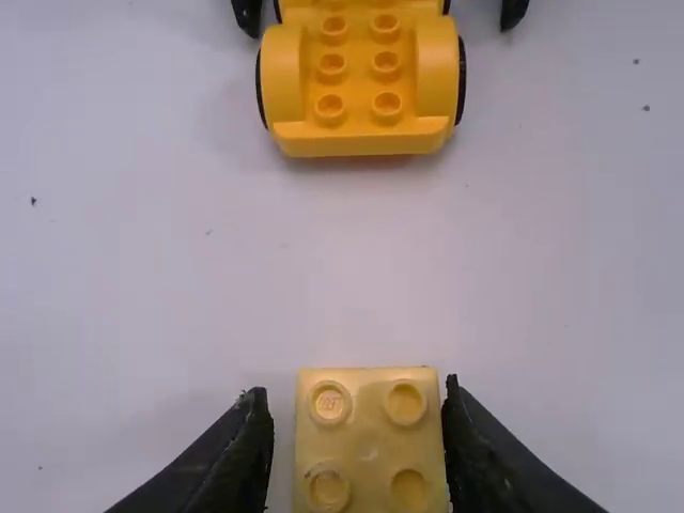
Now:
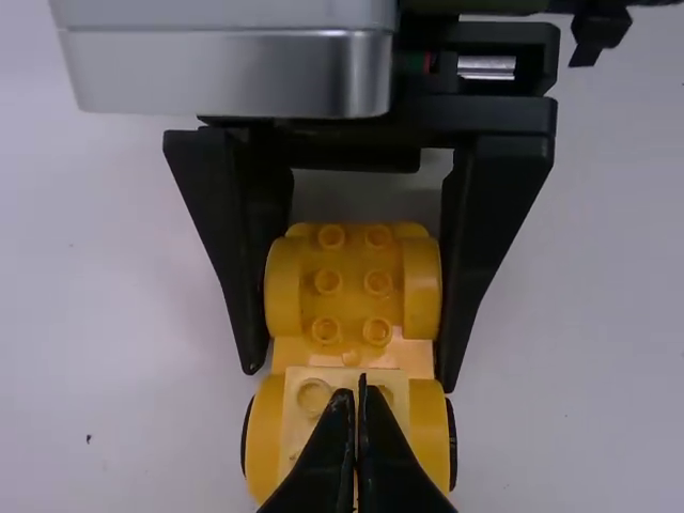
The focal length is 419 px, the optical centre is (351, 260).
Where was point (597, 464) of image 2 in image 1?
[562, 165]
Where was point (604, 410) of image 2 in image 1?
[565, 122]
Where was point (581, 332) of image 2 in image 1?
[536, 63]
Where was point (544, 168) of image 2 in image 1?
moved
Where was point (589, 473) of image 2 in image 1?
[554, 174]
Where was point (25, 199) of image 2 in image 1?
out of view
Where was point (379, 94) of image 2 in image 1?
out of view
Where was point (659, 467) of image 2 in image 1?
[623, 160]
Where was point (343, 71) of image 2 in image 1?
out of view
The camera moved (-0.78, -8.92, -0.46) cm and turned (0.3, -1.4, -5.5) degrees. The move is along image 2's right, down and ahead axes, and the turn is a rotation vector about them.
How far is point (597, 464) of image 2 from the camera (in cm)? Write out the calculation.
In image 1: (562, 165)
Lens distortion: small
With the camera's turn undone = (562, 165) rotated by (-0.3, 1.4, 5.5) degrees = (583, 187)
Shift in y = 187 - 464 = -277 px
Pixels from centre = 187 - 260 = -73 px
Depth = (focal length × move down - pixels from centre × move ahead) / shift = (419 × (-8.92) - (-73) × (-0.46)) / (-277) = (-3737.48 - 33.58) / (-277) = -3771.06 / (-277) = 13.6 cm
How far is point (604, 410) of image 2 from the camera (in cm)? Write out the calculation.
In image 1: (565, 122)
Lens distortion: small
With the camera's turn undone = (565, 122) rotated by (-0.3, 1.4, 5.5) degrees = (590, 144)
Shift in y = 144 - 410 = -266 px
Pixels from centre = 144 - 260 = -116 px
Depth = (focal length × move down - pixels from centre × move ahead) / shift = (419 × (-8.92) - (-116) × (-0.46)) / (-266) = (-3737.48 - 53.36) / (-266) = -3790.84 / (-266) = 14.3 cm
